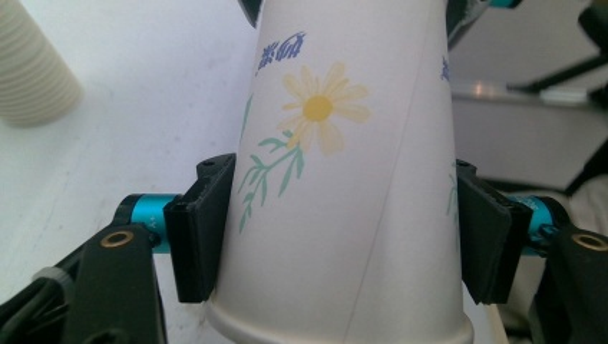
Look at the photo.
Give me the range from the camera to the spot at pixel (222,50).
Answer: 35.0 cm
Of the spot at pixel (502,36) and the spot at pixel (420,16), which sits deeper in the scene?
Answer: the spot at pixel (502,36)
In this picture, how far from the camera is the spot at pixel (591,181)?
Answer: 41.5 cm
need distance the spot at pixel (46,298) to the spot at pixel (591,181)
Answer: 56.3 cm
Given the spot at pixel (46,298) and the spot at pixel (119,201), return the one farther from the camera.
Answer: the spot at pixel (119,201)
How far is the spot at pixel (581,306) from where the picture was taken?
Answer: 5.4 cm
